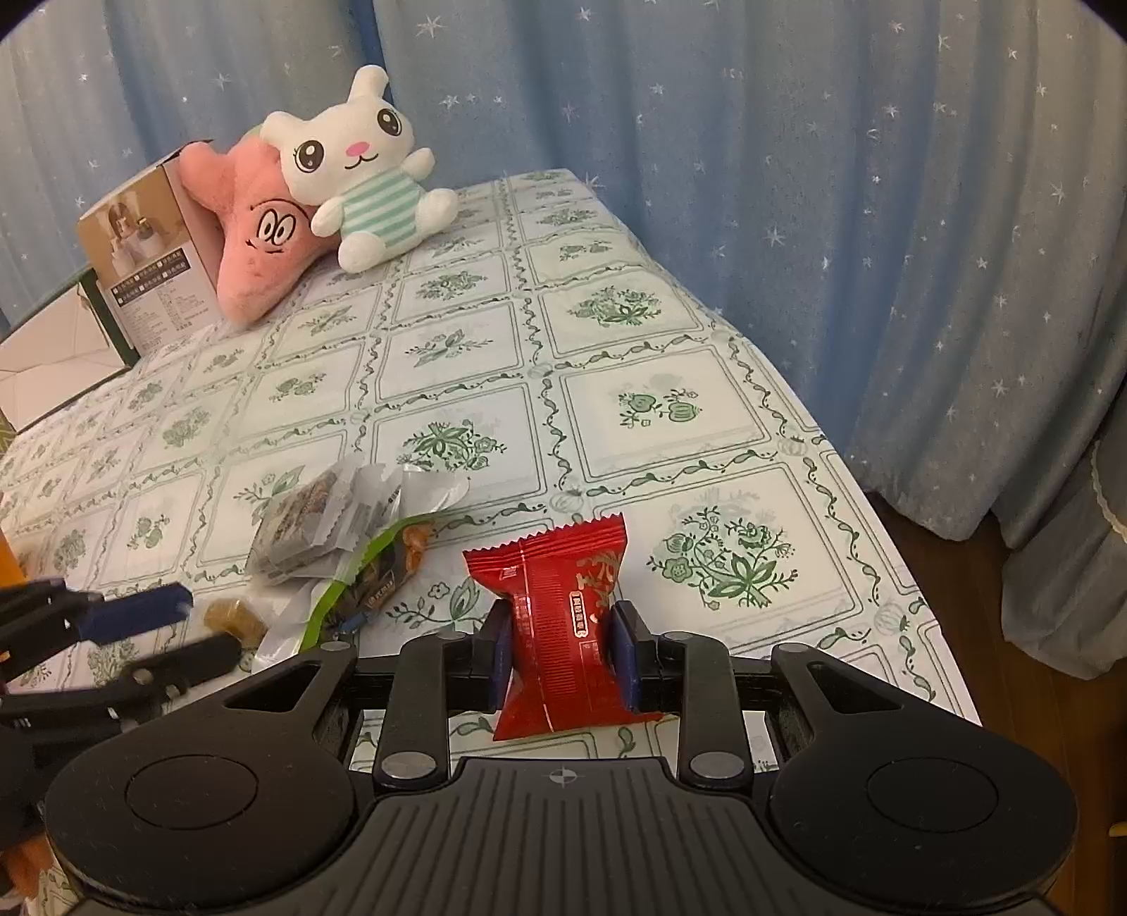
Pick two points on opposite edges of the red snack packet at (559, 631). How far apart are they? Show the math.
True span ~ 5.3 cm
Edges: (543, 533), (575, 728)
Span in the image = sqrt((575 - 543)**2 + (728 - 533)**2) = 198 px
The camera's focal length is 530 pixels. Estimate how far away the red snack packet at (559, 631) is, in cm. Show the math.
Distance from the camera = focal length * true span / span in the image = 530 * 5.3 / 198 = 14.2 cm
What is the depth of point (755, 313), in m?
0.72
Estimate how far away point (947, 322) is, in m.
0.69
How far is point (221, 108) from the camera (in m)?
0.49
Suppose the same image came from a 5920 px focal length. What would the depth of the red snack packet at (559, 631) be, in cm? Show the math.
Distance from the camera = focal length * true span / span in the image = 5920 * 5.3 / 198 = 158.5 cm
